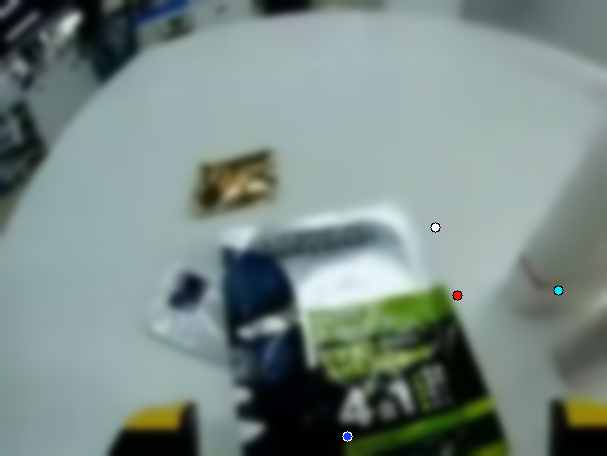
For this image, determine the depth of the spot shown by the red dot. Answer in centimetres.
14.9
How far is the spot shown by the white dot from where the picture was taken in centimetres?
18.3
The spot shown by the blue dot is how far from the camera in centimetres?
10.9
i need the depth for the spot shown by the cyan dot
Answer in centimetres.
11.3
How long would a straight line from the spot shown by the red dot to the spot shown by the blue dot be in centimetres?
9.3
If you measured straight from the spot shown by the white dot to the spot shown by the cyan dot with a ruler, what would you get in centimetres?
8.7
